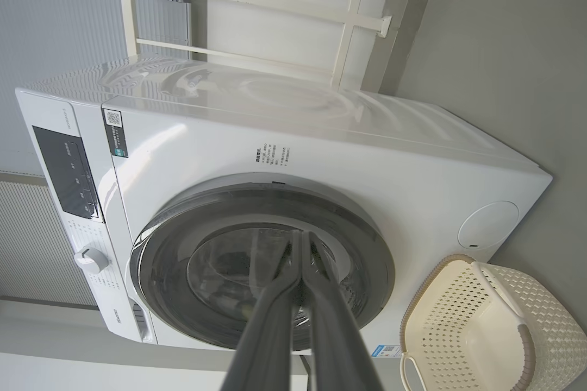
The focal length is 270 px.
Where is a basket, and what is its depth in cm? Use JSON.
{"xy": [488, 336], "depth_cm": 51.0}
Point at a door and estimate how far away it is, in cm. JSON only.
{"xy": [369, 260], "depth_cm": 41.1}
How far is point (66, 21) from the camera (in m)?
0.821
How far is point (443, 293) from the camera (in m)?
0.516
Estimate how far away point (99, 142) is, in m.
0.348
